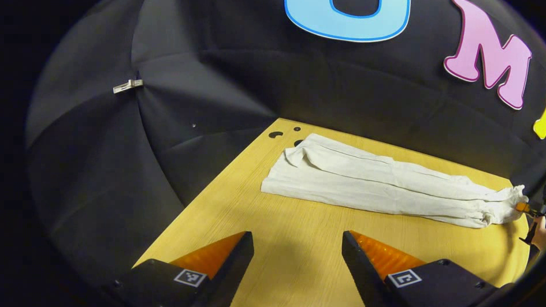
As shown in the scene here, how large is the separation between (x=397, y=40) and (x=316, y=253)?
20.69 inches

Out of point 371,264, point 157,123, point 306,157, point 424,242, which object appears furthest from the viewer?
point 157,123

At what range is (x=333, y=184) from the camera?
0.40 m

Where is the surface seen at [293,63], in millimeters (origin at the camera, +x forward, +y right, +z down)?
(438, 46, -273)

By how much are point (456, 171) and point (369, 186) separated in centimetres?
39.7

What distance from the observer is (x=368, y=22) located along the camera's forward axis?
0.869 feet

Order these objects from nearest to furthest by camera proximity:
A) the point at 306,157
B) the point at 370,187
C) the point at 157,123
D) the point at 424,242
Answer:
the point at 424,242
the point at 370,187
the point at 306,157
the point at 157,123

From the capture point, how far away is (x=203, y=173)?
0.70m

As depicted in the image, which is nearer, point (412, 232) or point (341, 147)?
point (412, 232)

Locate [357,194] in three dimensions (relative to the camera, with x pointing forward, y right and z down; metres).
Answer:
(0.366, 0.184, 0.103)

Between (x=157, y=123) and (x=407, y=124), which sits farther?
(x=157, y=123)

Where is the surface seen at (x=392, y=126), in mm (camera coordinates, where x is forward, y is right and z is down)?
(472, 360, -94)

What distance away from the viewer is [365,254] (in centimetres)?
9.7

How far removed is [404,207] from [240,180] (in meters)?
0.39

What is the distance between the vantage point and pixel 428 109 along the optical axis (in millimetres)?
361

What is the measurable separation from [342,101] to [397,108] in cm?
16.2

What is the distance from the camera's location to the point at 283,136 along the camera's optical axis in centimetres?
57.5

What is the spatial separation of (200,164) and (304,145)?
0.42 metres

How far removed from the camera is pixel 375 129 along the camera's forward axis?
513 mm

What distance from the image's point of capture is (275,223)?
33.1 centimetres

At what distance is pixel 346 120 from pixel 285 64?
26.7 centimetres

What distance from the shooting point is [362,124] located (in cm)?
51.9

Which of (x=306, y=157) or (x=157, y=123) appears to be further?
(x=157, y=123)
